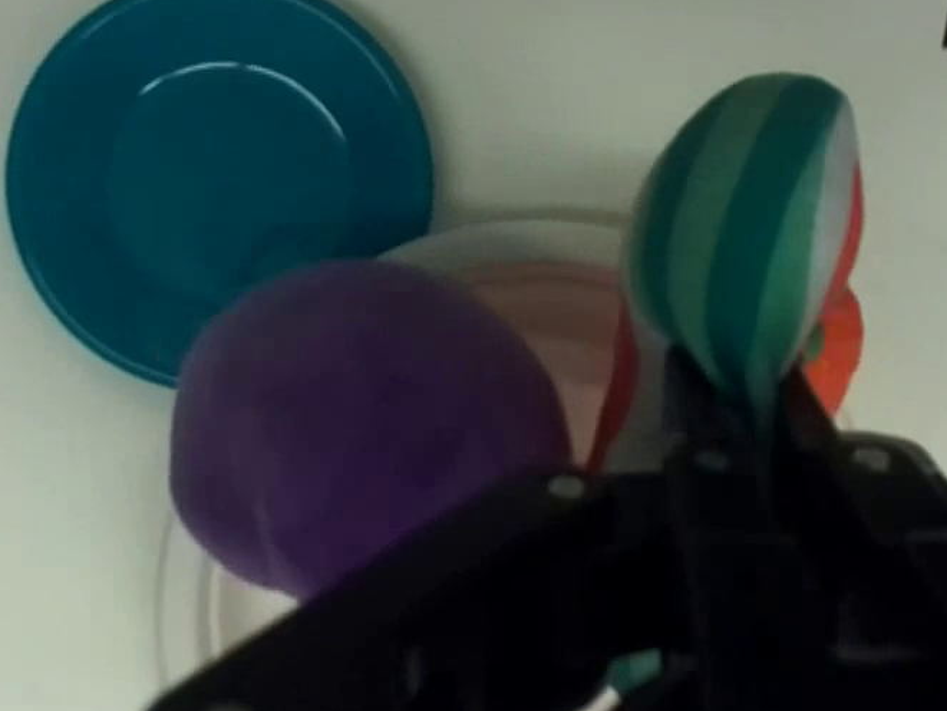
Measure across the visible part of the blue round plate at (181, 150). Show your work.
True size ~ 9.8 cm
Edge pixels: (24, 262), (381, 48)
Size in the image = sqrt((381 - 24)**2 + (262 - 48)**2) = 416 px
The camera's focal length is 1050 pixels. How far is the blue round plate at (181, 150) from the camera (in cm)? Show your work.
Depth = focal length * true size / size in the image = 1050 * 9.8 / 416 = 24.7 cm
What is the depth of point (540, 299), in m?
0.269
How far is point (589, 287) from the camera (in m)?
0.271
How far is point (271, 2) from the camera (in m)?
0.252
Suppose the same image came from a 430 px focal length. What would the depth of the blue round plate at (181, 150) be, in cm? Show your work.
Depth = focal length * true size / size in the image = 430 * 9.8 / 416 = 10.1 cm
